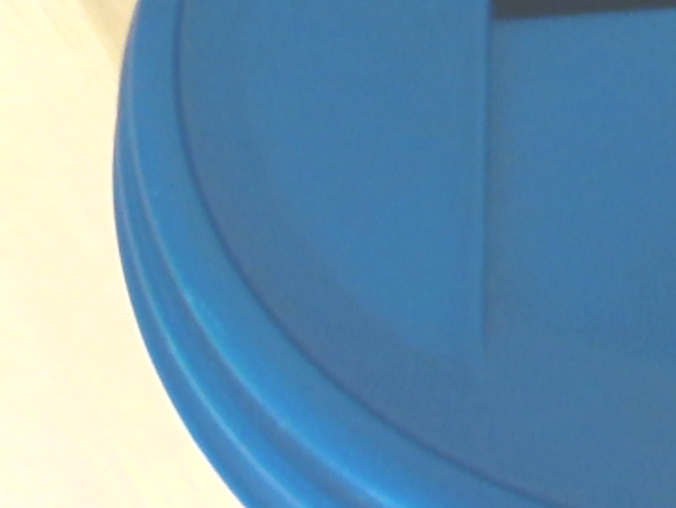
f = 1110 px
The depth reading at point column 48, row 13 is 0.316 m.
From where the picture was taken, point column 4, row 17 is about 0.315 m away.
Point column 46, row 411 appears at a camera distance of 0.352 m.
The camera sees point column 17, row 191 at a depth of 0.330 m.
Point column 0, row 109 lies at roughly 0.322 m from the camera.
